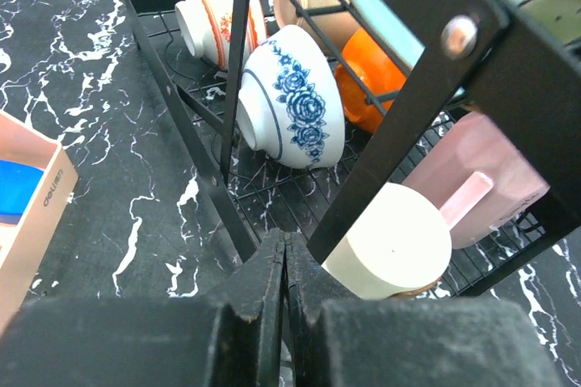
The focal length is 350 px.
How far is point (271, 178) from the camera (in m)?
0.328
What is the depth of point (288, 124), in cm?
24.4
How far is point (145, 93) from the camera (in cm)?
35.0
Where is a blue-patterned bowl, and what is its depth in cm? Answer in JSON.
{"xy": [290, 112], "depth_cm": 24.0}
